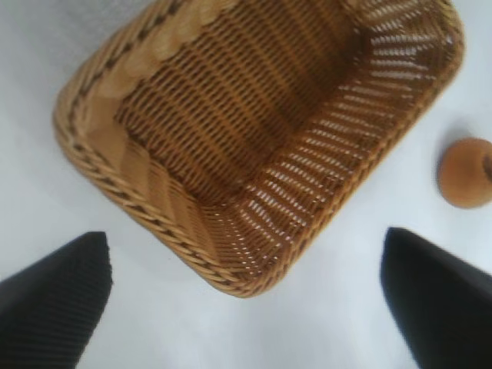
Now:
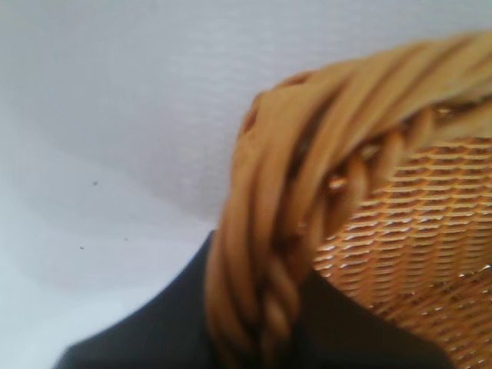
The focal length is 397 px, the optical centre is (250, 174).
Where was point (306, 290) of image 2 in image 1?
on the gripper
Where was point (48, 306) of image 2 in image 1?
[69, 164]
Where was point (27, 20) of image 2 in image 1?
out of view
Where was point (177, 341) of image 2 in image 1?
on the gripper
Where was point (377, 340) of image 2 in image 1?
on the gripper
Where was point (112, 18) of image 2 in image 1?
out of view
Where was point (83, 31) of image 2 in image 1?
out of view
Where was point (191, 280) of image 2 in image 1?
on the gripper
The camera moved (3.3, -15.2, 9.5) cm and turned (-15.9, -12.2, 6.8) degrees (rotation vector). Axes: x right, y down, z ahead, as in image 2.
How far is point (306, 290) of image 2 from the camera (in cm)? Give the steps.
In image 1: it moves with the camera, so can't triangulate
Depth by eye ≈ 8.2 cm
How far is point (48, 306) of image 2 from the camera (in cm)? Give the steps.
In image 1: (69, 164)
Lens distortion: small
With the camera's turn undone = (69, 164) rotated by (15.9, 12.2, -6.8) degrees = (152, 71)
Disparity in y = 71 - 306 = -235 px
Pixels from centre = 71 - 174 = -103 px
Depth = (focal length × move down - pixels from centre × move ahead) / disparity = (397 × (-15.2) - (-103) × 9.5) / (-235) = (-6034.4 - (-978.5)) / (-235) = -5055.9 / (-235) = 21.5 cm
